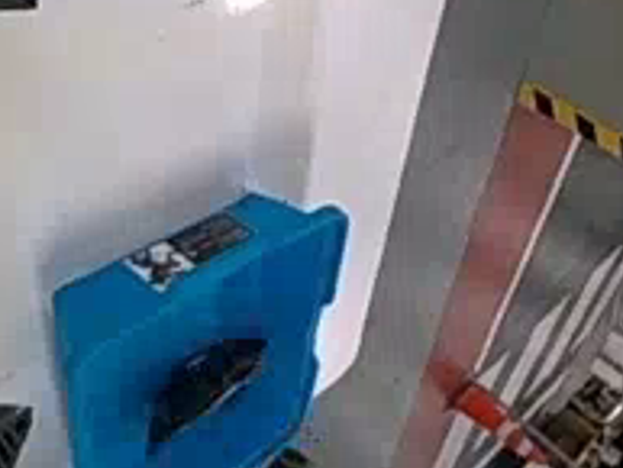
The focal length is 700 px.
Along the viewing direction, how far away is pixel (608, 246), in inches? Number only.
224.8

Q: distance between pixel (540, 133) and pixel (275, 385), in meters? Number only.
2.830

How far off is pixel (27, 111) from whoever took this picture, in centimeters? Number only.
36.8

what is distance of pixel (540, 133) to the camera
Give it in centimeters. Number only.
324.1

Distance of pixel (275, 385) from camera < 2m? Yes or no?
Yes

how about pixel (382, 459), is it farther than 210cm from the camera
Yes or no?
Yes

